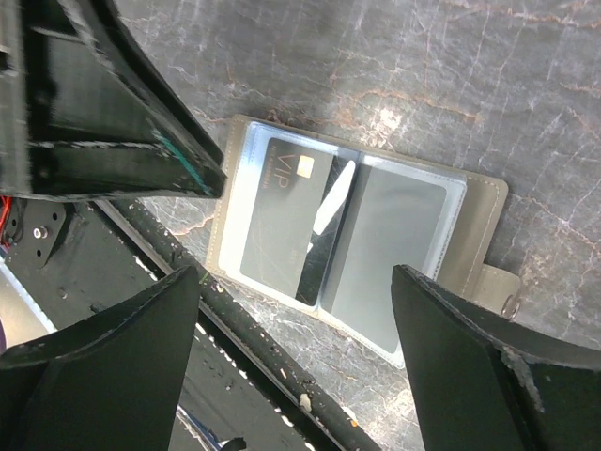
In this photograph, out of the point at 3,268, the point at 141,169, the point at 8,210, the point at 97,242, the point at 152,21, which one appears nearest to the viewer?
the point at 141,169

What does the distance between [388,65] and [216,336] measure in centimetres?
20.4

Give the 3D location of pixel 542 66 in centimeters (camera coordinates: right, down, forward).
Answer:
(10.9, -7.2, 18.3)

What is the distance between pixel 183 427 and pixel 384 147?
0.242 m

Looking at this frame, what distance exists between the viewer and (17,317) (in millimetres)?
373

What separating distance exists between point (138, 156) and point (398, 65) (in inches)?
5.36

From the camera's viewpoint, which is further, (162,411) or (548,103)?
(548,103)

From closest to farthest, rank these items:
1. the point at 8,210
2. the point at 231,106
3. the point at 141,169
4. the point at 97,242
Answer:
1. the point at 141,169
2. the point at 231,106
3. the point at 97,242
4. the point at 8,210

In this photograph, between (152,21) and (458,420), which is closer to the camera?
(458,420)

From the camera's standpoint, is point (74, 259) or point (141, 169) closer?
point (141, 169)

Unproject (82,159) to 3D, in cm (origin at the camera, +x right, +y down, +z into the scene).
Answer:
(-8.9, -2.7, 16.4)

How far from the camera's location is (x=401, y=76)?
0.209 metres

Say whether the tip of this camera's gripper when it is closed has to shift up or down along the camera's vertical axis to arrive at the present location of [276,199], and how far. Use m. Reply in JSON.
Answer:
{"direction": "up", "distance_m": 0.033}

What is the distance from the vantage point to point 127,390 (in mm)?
87

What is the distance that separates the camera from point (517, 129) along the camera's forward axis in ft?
0.621

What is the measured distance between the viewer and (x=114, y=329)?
0.086 m

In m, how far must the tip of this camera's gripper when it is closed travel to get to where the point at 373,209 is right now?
0.080

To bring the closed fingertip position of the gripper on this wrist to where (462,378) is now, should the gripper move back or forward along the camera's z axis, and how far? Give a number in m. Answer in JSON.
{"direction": "back", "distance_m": 0.063}

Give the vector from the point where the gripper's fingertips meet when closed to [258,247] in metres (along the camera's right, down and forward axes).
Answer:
(-0.023, -0.004, 0.096)

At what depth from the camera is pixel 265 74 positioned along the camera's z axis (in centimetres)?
24.2

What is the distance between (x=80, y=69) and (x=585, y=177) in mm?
212

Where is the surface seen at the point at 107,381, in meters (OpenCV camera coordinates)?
(-0.037, 0.030, 0.078)

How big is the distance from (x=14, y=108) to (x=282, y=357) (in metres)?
0.198

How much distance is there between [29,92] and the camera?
13.9cm

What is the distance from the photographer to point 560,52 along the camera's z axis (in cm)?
17.9

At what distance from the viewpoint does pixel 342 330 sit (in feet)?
0.768

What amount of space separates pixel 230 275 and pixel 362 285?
90 mm
